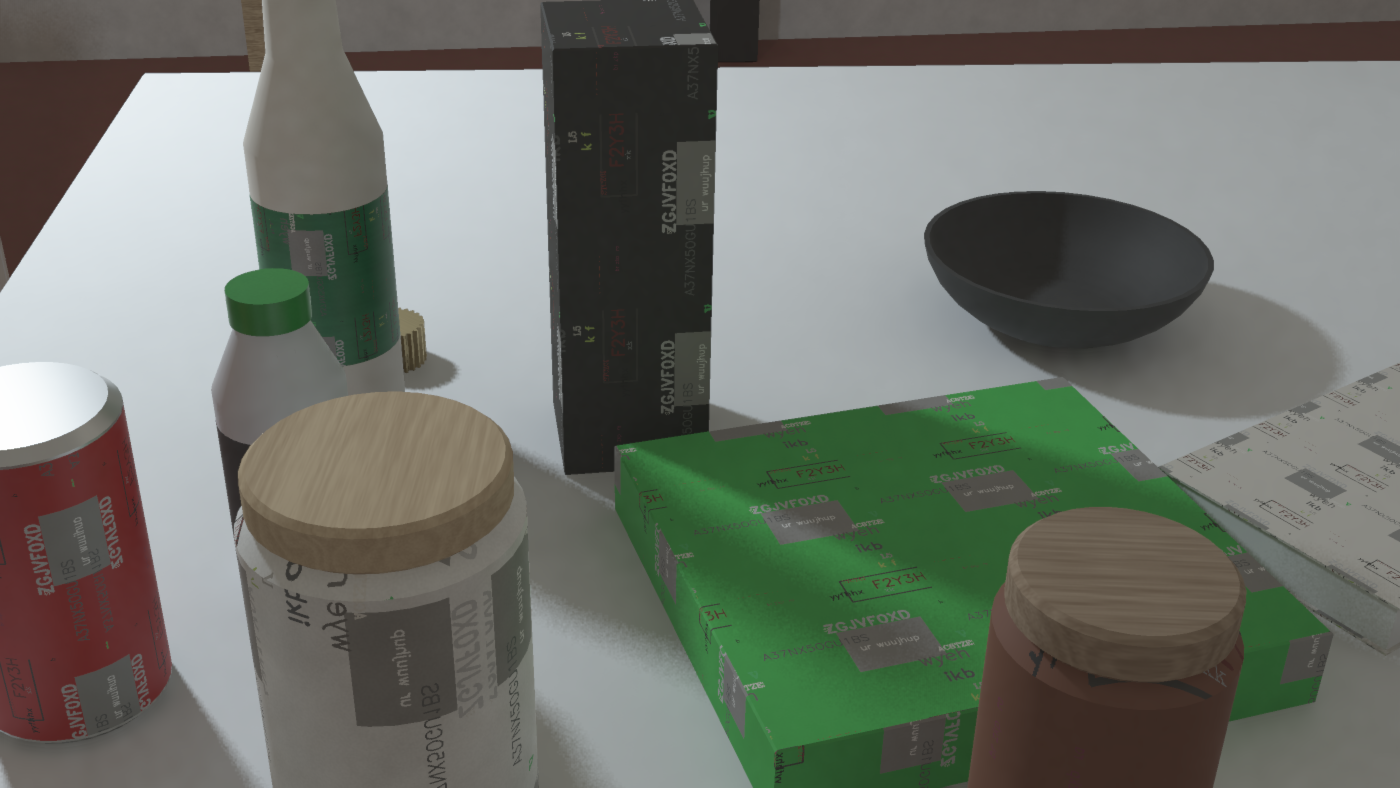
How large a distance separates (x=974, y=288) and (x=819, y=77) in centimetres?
44.5

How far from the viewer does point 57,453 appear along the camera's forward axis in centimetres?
51.1

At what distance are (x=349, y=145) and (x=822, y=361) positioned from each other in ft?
0.881

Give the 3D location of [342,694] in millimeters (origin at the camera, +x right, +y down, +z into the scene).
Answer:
(-99, 84, 446)

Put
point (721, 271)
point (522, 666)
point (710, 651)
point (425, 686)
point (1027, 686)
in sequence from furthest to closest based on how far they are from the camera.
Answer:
point (721, 271)
point (710, 651)
point (522, 666)
point (425, 686)
point (1027, 686)

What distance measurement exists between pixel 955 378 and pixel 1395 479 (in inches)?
8.34

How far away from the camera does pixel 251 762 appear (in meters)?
0.560

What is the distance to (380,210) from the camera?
0.707 m

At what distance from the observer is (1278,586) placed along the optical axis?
0.603 m

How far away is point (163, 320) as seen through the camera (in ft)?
2.775

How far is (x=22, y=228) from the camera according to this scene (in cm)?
294.4

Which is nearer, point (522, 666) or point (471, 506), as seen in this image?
point (471, 506)

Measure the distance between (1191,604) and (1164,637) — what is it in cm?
1.7

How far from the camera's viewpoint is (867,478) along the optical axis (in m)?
0.663

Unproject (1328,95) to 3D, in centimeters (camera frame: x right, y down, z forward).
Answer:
(46.7, -22.2, 119.0)

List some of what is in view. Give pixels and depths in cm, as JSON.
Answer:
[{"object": "jar", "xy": [1109, 656], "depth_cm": 40.3}, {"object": "box", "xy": [895, 571], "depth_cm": 60.7}]

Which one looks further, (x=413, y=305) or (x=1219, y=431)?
(x=413, y=305)

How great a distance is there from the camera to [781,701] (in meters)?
0.542
